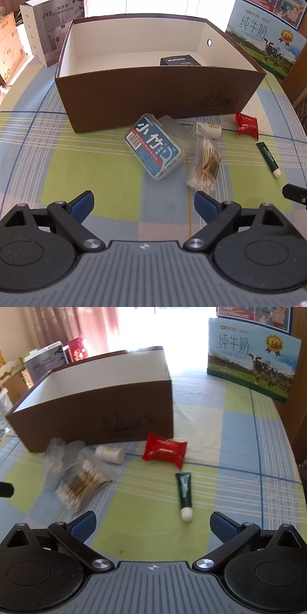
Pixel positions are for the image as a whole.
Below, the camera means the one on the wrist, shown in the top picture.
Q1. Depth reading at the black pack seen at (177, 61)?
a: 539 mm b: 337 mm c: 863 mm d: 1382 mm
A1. b

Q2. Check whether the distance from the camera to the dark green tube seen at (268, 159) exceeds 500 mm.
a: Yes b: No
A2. b

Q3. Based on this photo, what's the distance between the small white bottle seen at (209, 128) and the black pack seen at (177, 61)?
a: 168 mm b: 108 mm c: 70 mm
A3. a

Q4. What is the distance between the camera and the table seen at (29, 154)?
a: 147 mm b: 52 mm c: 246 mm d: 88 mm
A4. c

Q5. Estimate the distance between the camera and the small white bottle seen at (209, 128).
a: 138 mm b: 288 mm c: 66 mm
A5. b

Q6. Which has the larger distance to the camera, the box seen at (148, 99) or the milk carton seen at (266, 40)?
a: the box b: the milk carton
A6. b

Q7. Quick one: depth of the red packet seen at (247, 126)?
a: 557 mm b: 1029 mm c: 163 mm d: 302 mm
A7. d

